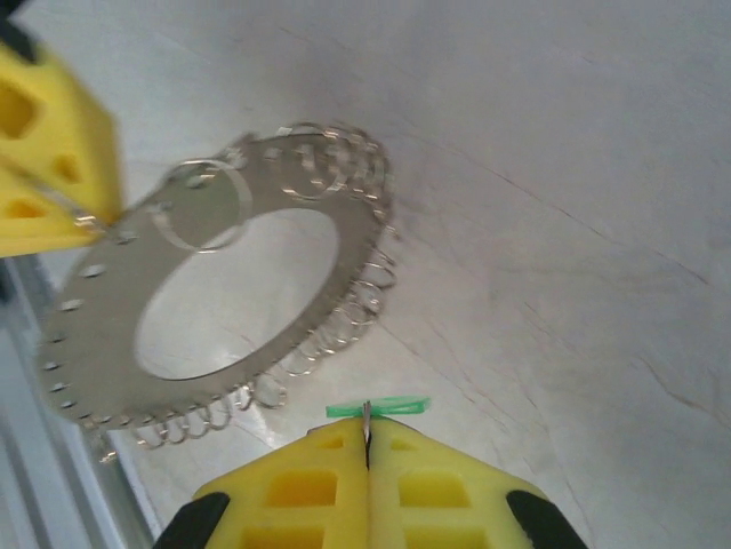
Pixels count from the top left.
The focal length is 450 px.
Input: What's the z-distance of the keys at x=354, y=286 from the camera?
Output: Depth: 23.0 centimeters.
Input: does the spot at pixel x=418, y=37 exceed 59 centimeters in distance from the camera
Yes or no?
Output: no
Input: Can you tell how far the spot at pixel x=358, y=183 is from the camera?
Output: 14.7 centimeters, roughly.
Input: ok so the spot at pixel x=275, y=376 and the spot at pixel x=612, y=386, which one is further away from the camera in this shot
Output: The spot at pixel x=275, y=376, I'd say.
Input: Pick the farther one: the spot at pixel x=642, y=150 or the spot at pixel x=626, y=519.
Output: The spot at pixel x=642, y=150, by depth.
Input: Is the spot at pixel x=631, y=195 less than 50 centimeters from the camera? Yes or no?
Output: yes
